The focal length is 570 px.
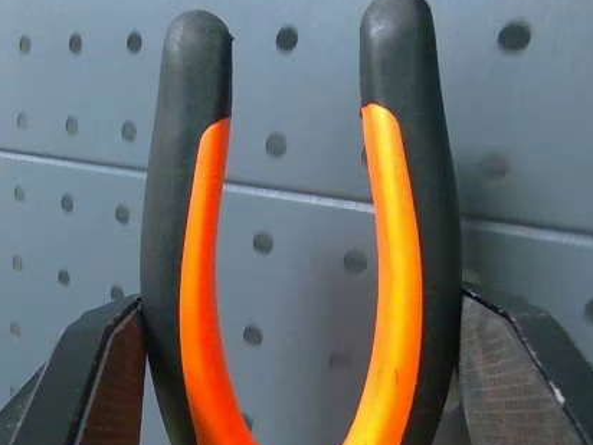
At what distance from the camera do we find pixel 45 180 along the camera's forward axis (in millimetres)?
178

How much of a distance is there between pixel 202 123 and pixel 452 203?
0.130ft

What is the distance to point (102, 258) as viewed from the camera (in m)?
0.169

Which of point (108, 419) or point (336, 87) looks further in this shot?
point (336, 87)

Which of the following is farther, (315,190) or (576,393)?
(315,190)

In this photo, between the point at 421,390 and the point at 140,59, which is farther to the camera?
the point at 140,59

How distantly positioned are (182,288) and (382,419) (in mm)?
36

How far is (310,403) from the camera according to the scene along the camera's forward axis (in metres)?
0.140

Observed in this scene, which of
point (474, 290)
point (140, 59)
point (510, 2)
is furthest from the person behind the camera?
point (140, 59)

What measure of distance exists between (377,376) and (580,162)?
60 millimetres

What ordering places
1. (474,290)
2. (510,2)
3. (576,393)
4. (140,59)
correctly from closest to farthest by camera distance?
(576,393) → (474,290) → (510,2) → (140,59)

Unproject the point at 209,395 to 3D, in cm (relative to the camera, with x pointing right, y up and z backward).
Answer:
(-1.3, -2.7, -8.5)

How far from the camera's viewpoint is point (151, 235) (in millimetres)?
85

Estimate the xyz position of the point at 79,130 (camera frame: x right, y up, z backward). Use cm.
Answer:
(-6.6, 2.8, -17.0)

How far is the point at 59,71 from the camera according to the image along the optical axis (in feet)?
0.563

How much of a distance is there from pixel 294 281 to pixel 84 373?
77mm

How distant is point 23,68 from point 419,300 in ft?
0.509

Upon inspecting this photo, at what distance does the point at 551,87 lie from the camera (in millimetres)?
114

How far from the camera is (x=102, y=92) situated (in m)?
0.164

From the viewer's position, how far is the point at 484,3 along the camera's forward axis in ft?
0.387

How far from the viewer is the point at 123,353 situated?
0.077 meters

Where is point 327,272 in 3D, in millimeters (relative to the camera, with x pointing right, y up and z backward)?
(7, -12, -136)

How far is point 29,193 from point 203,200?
0.399 feet
